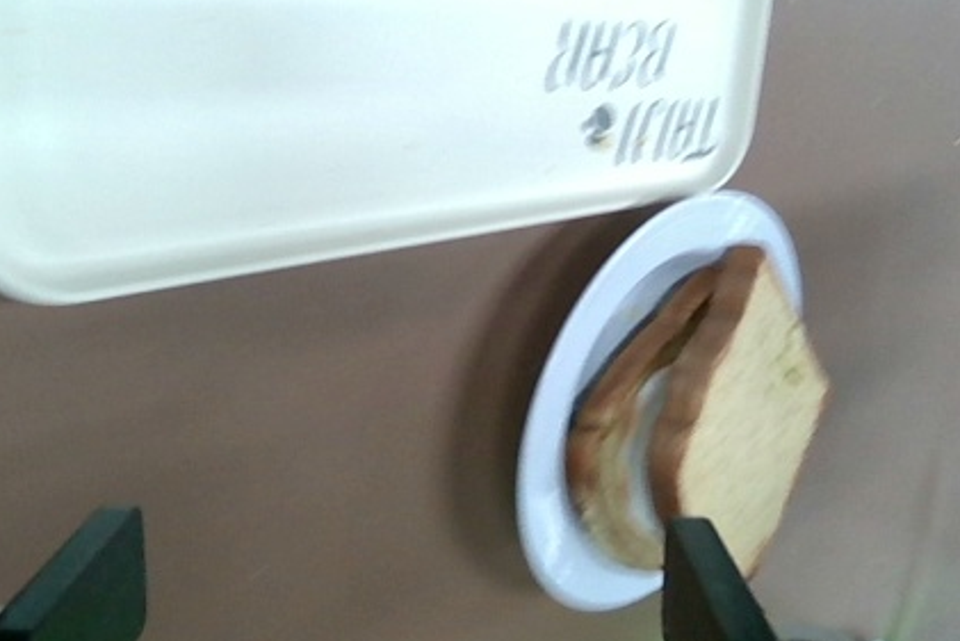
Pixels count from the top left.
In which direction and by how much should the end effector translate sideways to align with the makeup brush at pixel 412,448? Not found
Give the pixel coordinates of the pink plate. Not found
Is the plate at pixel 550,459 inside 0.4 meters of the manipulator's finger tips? Yes
